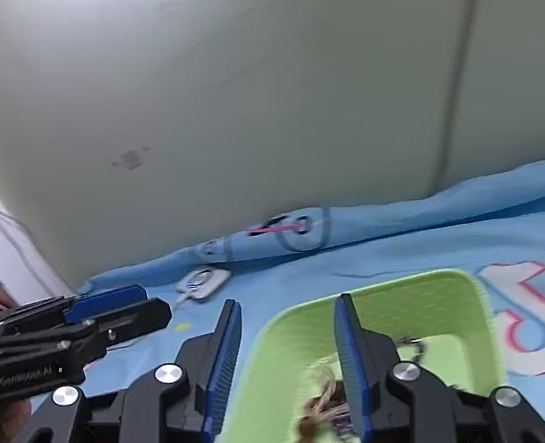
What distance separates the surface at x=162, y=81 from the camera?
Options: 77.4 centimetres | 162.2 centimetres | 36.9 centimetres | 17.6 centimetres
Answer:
36.9 centimetres
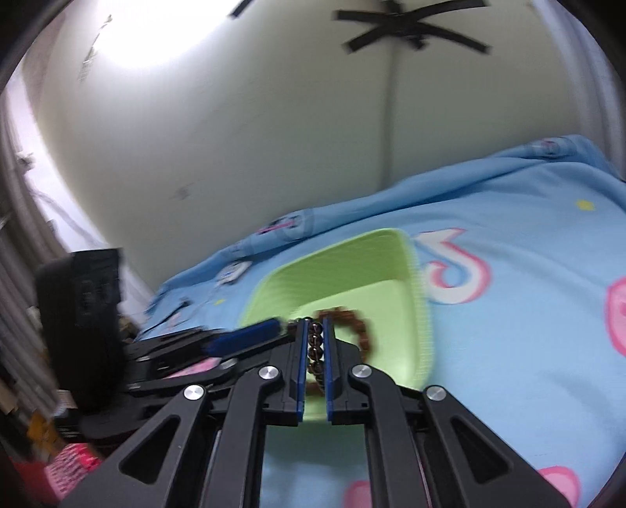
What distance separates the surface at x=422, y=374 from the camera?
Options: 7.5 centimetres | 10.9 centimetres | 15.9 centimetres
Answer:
10.9 centimetres
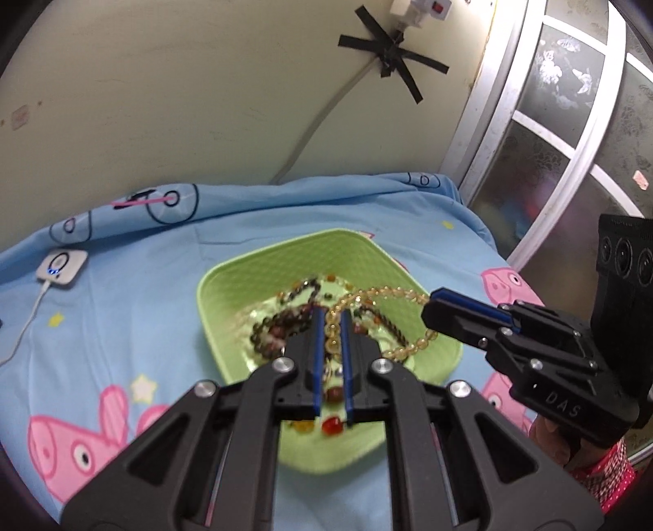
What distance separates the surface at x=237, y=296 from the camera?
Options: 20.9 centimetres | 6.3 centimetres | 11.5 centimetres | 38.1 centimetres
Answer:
20.9 centimetres
